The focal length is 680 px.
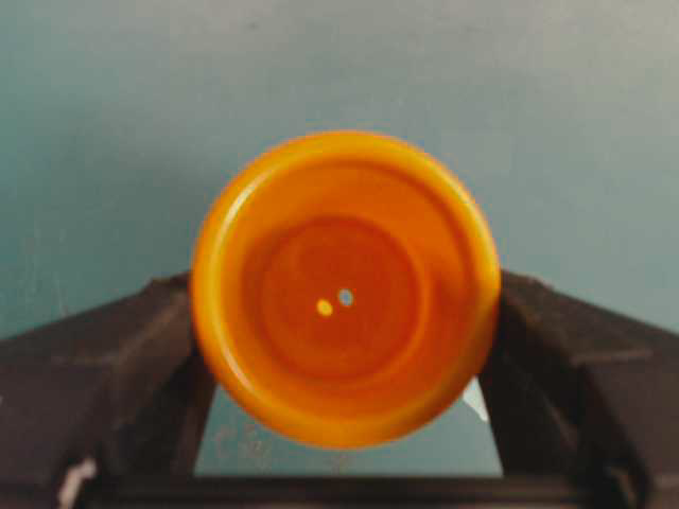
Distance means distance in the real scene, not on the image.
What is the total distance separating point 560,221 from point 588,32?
3.10 inches

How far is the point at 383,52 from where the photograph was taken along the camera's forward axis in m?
0.27

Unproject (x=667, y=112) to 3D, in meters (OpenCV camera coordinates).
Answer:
(0.137, -0.055, 0.269)

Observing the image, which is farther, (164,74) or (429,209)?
(164,74)

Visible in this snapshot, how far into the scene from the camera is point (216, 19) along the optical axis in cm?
26.3

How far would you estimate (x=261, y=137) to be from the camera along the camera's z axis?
0.26 metres

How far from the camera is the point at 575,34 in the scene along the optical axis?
0.889ft

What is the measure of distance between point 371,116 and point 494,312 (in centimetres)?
15.3

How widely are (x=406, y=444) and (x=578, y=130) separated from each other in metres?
0.14

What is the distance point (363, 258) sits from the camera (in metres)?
0.16

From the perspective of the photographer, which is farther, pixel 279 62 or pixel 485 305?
pixel 279 62

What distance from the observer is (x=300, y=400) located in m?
0.12

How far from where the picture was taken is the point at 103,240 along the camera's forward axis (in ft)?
0.82

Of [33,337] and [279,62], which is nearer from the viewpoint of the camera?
[33,337]

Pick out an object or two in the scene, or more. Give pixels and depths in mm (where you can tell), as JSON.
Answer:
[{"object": "cup", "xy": [345, 287]}, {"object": "teal tabletop", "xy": [340, 74], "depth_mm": 264}]

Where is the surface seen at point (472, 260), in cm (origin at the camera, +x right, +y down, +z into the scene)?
(2.7, 0.2, 12.5)

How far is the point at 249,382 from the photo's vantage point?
119 millimetres
